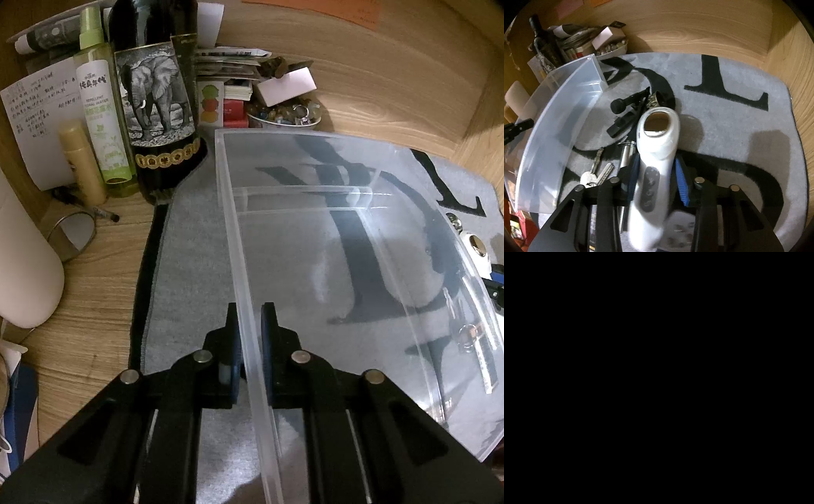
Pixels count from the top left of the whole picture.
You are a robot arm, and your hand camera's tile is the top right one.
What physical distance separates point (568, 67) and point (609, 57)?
119mm

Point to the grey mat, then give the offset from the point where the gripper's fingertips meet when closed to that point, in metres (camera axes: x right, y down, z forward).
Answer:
(726, 124), offset (0.093, -0.042, 0.011)

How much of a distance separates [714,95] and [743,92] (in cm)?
6.7

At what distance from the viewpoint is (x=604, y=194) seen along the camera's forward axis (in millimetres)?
62

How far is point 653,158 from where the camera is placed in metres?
0.10

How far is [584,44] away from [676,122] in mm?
337

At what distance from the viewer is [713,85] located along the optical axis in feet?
0.60

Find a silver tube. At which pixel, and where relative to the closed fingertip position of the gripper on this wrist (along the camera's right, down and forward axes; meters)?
(626, 155), offset (-0.032, -0.009, -0.011)

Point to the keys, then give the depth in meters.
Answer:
(593,176), 0.122 meters

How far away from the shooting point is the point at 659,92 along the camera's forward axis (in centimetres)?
15.0

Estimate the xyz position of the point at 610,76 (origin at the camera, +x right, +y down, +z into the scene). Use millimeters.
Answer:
(-103, -116, 236)

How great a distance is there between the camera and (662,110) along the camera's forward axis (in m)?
0.12

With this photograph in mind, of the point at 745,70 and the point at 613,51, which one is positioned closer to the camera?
the point at 745,70

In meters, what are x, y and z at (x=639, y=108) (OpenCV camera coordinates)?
(-0.023, -0.027, 0.158)

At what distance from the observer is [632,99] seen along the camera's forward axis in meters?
0.15

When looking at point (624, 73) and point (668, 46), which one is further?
point (668, 46)

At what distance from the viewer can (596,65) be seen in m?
0.17

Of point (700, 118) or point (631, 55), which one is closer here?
point (700, 118)

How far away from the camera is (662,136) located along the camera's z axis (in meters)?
0.10

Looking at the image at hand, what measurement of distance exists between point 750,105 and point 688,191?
0.581 ft
